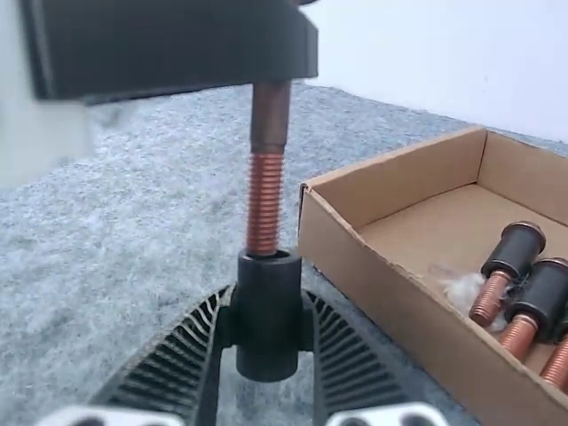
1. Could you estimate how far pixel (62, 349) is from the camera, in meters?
0.161
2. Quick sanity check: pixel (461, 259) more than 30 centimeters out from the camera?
No.
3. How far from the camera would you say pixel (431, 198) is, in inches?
11.1
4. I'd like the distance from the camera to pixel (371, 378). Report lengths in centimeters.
8.6
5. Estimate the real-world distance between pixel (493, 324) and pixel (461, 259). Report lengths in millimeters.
49
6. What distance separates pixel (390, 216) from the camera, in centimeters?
26.0
